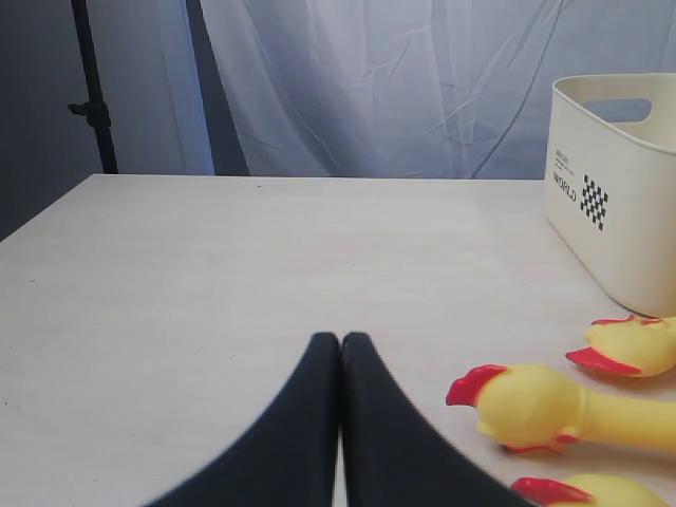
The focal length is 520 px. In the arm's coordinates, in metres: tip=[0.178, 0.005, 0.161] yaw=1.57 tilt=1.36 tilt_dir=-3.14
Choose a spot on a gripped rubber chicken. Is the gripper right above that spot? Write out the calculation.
Gripped rubber chicken: at (630, 348)
Spot straight below the gripper: below the picture
Gap right in the picture: about 0.191 m
Gap up in the picture: about 0.169 m
Picture right, in the arm's axes = (cos(yaw), sin(yaw)) = (cos(1.57), sin(1.57)) = (0.001, 1.000)
Picture up, in the arm's axes = (-sin(yaw), cos(yaw)) = (-1.000, 0.001)
Move = gap right * picture right + gap up * picture up = 0.191 * (0.001, 1.000) + 0.169 * (-1.000, 0.001) = (-0.169, 0.191) m
New position = tip + move = (0.178, 0.005) + (-0.169, 0.191) = (0.009, 0.196) m
Length of the move = sqrt((-0.169)^2 + 0.191^2) = 0.255 m
Lined up (within 0.02 m)? 0.255 >= 0.02, so no
